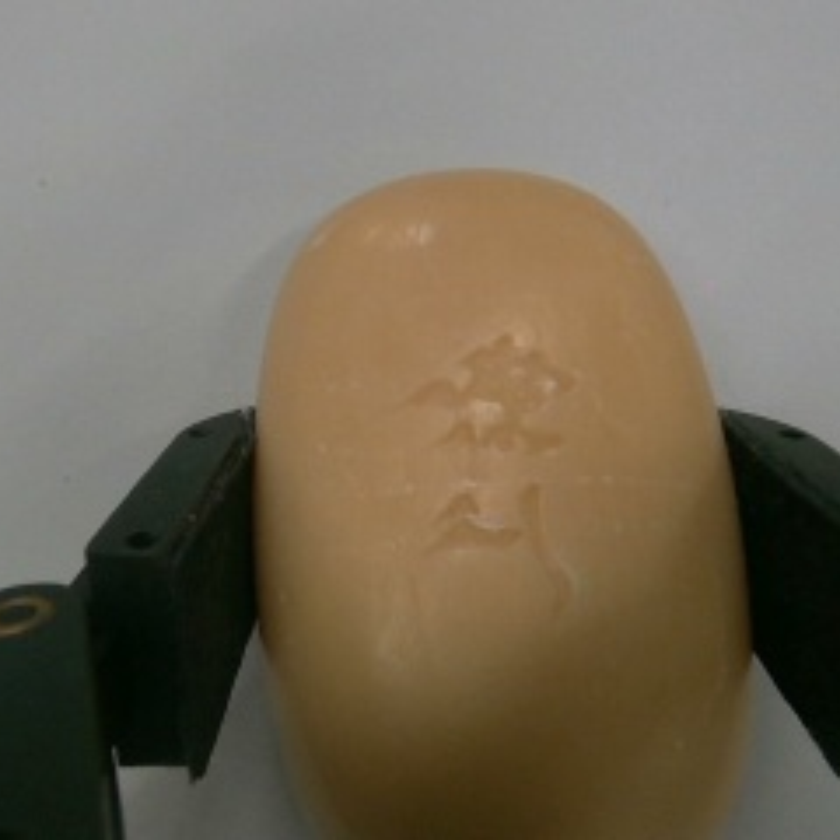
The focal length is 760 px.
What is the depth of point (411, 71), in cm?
13.2
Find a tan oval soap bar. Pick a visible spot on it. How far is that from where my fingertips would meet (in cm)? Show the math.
Where the fingertips would meet: pixel (471, 471), depth ≈ 11.4 cm
Tan oval soap bar: pixel (502, 572), depth ≈ 7.1 cm
Forward = object depth - fingertip depth = 7.1 - 11.4 = -4.3 cm
Right of the fingertips ≈ -0.1 cm
Down from the fingertips ≈ 0.7 cm
Straight-line distance = √(forward² + right² + down²) = √((-4.3)² + (-0.1)² + 0.7²) = 4.4 cm
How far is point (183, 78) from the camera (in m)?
0.132
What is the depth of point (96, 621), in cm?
6.7
